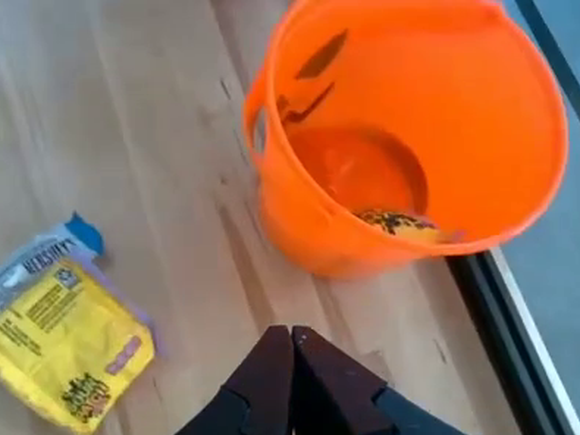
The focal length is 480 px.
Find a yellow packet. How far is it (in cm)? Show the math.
Pixel: (58, 347)
Endpoints: (16, 299), (118, 394)
Span in pixels = sqrt((118 - 16)**2 + (394 - 299)**2) = 139 px
Actual span ~ 7.2 cm
Distance = focal length * actual span / span in pixels = 480 * 7.2 / 139 = 24.9 cm
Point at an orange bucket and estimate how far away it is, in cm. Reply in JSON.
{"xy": [416, 134], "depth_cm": 30.9}
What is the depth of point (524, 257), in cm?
136.0
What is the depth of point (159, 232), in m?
0.29
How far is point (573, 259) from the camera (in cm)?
138.7
